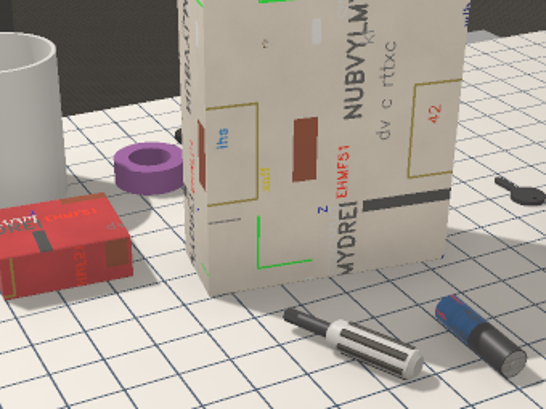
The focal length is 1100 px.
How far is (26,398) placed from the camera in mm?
591

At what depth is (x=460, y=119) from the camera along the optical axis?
947 millimetres

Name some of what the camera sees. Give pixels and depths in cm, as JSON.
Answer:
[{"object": "key", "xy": [522, 193], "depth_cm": 81.3}, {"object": "box", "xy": [57, 246], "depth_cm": 68.0}]

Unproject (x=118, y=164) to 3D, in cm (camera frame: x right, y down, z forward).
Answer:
(-11.5, -3.0, 81.5)

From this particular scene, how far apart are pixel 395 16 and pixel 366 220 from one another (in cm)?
13.2

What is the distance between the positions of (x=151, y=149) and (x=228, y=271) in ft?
0.630

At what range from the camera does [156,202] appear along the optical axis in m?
0.801

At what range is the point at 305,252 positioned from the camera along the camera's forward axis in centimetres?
69.5

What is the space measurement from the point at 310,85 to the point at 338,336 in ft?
0.480

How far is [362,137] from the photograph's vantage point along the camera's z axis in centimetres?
67.0

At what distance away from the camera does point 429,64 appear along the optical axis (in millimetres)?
663

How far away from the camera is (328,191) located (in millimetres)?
680

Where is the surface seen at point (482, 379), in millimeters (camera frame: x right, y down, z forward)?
(117, 98, 613)

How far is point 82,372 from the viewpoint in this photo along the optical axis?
2.011 ft
